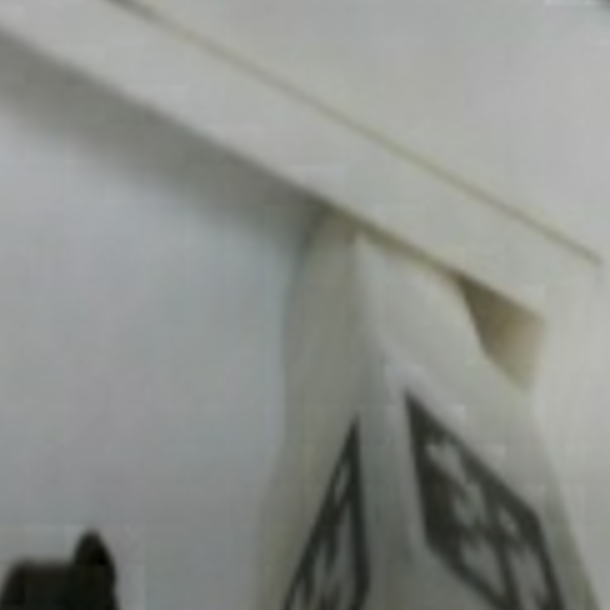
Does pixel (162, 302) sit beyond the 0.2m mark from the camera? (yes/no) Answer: No
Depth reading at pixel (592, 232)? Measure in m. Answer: About 0.115m
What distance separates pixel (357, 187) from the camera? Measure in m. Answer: About 0.113m
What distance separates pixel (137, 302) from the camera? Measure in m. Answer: About 0.146m
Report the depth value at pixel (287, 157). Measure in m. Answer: About 0.112m
